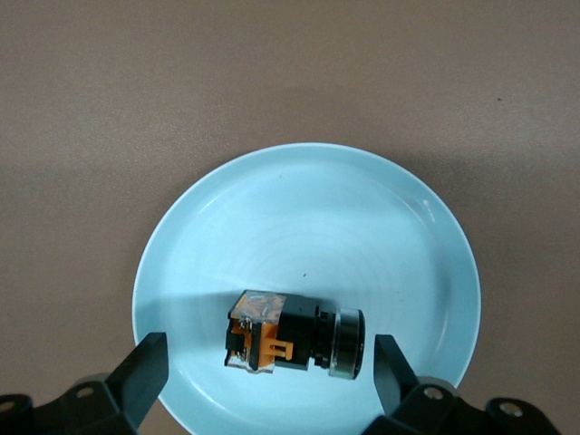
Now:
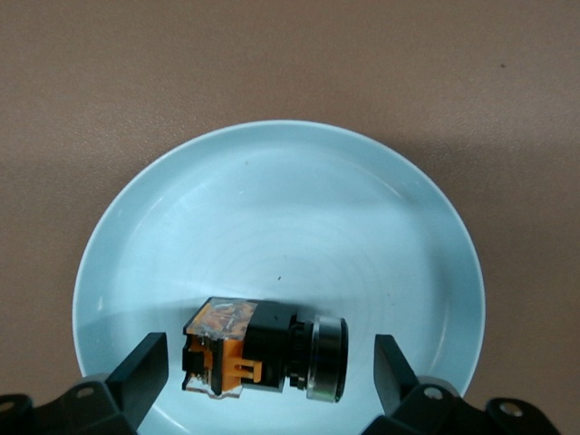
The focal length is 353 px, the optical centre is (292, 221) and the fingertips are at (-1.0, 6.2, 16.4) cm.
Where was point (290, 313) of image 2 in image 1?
[313, 305]
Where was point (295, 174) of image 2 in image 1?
[321, 186]
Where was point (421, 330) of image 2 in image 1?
[425, 324]
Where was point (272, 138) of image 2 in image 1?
[303, 156]
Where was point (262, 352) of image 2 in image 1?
[293, 335]
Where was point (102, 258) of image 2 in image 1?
[158, 254]
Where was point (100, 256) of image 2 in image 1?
[155, 254]
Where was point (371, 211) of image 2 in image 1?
[384, 219]
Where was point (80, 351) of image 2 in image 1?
[136, 331]
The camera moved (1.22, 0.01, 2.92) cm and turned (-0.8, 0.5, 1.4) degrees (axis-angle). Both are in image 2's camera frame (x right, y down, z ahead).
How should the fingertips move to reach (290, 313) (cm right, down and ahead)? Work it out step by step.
Same point in image 1: (313, 305)
Lens distortion: small
With the camera's turn undone = (313, 305) rotated by (0.8, -0.5, -1.4) degrees = (312, 299)
Disparity in x = 312 − 290 = 22 px
Pixels from centre = 312 − 292 = 20 px
Depth = (focal length × move right − pixels from centre × move ahead) ÷ disparity = (353 × 1.22 − 20 × 2.92) ÷ 22 = (430.66 − 58.4) ÷ 22 = 372.26 ÷ 22 = 16.9 cm
Right of the camera = (x − centre x) × depth ÷ focal length = (290 − 292) × 16.9 ÷ 353 = -0.1 cm
Down from the camera = (y − centre y) × depth ÷ focal length = (313 − 221) × 16.9 ÷ 353 = 4.4 cm
From the fingertips = (right, down, depth) − fingertips = (-0.1, 4.4, 16.9) − (-1.0, 6.2, 16.4) = (0.9, -1.8, 0.5) cm
If I closed now, would that point be between the fingertips? maybe
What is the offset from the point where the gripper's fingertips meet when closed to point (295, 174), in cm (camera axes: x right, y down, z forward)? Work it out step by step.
Same point in image 1: (321, 186)
Lens distortion: small
With the camera's turn undone = (321, 186) rotated by (0.8, -0.5, -1.4) degrees = (317, 180)
Disparity in x = 317 − 295 = 22 px
Pixels from centre = 317 − 292 = 25 px
Depth = (focal length × move right − pixels from centre × move ahead) ÷ disparity = (353 × 1.22 − 25 × 2.92) ÷ 22 = (430.66 − 73) ÷ 22 = 357.66 ÷ 22 = 16.3 cm
Right of the camera = (x − centre x) × depth ÷ focal length = (295 − 292) × 16.3 ÷ 353 = 0.1 cm
Down from the camera = (y − centre y) × depth ÷ focal length = (174 − 221) × 16.3 ÷ 353 = -2.2 cm
From the fingertips = (right, down, depth) − fingertips = (0.1, -2.2, 16.3) − (-1.0, 6.2, 16.4) = (1.1, -8.4, -0.1) cm
If I closed now, would that point be between the fingertips? no
